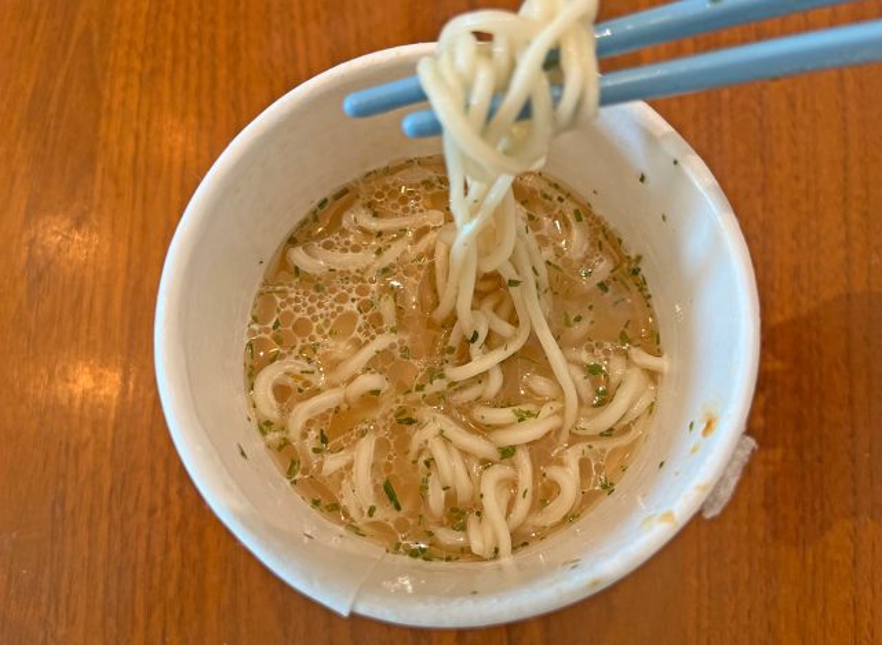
What is the depth value of point (557, 28), in inches? I'd say 8.9 inches.
What is the depth value of point (268, 76), in inches? I'd say 13.0 inches.
What is the depth value of the bowl rim, in inches? I'd say 9.5 inches.
What is the depth value of point (159, 177), in inches? I'd say 12.6 inches.
What is the depth value of point (336, 283), in inches? I'd say 12.1 inches.
Please estimate how far the bowl rim at (414, 605) lies from point (557, 28). (in inches) Best guess: 4.9 inches.
